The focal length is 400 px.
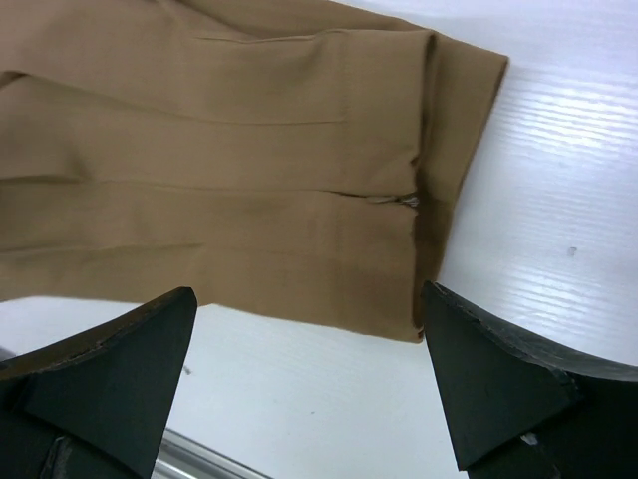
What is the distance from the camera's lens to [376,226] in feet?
0.716

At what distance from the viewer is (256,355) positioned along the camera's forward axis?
295 millimetres

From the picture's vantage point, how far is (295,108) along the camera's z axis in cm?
22.1

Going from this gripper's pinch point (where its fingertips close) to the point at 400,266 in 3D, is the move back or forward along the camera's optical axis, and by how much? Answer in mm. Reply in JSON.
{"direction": "forward", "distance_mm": 67}

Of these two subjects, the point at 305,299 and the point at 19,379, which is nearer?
the point at 19,379

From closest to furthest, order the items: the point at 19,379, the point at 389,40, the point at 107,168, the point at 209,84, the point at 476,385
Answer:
the point at 19,379
the point at 476,385
the point at 389,40
the point at 209,84
the point at 107,168

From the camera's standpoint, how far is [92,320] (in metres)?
0.358

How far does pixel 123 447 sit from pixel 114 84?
240mm

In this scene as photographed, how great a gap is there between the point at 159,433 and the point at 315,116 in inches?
6.63

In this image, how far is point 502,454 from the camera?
0.275ft

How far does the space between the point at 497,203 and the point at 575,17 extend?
3.54 inches

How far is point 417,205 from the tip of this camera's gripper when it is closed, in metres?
0.096

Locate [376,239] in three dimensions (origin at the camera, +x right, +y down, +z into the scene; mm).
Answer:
(31, -2, 219)

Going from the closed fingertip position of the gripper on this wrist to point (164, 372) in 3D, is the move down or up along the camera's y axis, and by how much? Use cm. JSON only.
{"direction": "down", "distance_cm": 2.1}

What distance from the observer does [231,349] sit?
0.303 meters

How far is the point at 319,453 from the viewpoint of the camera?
0.972ft

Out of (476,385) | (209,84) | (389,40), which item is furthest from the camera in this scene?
(209,84)

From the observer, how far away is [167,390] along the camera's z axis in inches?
4.79

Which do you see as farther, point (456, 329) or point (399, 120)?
point (399, 120)

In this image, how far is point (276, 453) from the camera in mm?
313

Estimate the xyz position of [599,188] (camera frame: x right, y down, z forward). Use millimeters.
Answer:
(136, -26, 190)

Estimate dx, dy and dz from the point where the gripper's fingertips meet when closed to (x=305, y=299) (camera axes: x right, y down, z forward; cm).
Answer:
(-0.4, 1.7, 9.8)

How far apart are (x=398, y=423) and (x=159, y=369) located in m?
0.198

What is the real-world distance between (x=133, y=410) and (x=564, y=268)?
206mm

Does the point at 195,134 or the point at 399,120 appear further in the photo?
the point at 195,134

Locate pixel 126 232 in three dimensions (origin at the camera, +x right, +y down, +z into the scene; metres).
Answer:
(-0.142, -0.008, 0.286)

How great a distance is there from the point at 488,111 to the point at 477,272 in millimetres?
86
